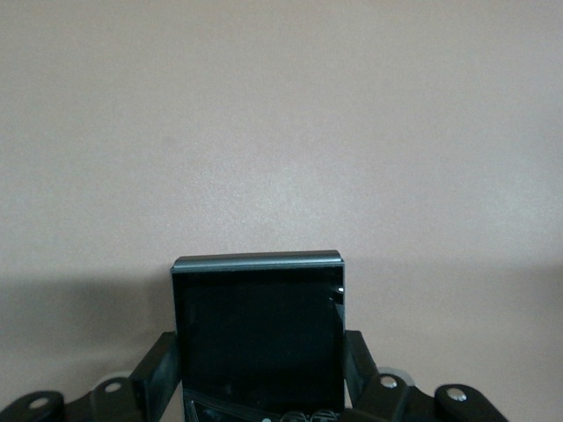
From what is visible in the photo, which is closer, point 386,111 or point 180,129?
point 180,129

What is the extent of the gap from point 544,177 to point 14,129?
31.9 centimetres

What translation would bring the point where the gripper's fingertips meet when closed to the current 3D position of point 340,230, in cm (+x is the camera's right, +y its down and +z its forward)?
(4.3, -5.3, 3.2)

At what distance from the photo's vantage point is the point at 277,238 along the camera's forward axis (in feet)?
0.616

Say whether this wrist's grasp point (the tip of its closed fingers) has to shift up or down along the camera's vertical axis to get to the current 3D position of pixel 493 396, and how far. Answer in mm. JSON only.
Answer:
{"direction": "down", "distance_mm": 49}

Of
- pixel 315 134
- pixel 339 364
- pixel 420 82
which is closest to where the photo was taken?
pixel 339 364

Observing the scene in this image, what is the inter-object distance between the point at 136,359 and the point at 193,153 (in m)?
0.108

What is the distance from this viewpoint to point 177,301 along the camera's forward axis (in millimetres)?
139

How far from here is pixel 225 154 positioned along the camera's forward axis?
7.35 inches

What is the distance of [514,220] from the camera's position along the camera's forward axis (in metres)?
0.224

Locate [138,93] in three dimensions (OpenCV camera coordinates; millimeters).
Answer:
(-77, -64, 180)

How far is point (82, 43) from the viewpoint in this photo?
0.177 metres

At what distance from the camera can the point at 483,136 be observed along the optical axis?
22.6cm

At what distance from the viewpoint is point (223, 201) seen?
0.602ft

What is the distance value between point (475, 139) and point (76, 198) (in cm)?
24.0

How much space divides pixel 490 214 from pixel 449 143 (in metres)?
0.053

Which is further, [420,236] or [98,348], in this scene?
[420,236]

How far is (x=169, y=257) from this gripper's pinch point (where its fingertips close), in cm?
6.4

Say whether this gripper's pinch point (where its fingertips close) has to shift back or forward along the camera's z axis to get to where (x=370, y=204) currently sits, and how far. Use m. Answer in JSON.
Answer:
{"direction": "forward", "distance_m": 0.038}

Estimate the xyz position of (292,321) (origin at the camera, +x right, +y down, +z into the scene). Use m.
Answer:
(0.003, 0.044, 0.141)

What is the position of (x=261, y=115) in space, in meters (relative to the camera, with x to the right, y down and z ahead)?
(-0.013, -0.056, 0.194)

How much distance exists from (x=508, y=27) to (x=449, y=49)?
5.6cm

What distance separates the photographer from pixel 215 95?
0.620ft

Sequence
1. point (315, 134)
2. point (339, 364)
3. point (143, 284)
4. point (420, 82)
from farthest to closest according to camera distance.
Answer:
point (420, 82) > point (315, 134) > point (143, 284) > point (339, 364)

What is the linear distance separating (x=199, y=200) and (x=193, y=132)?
0.038 metres

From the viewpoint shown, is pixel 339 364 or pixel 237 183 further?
pixel 237 183

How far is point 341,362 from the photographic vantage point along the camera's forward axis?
0.473ft
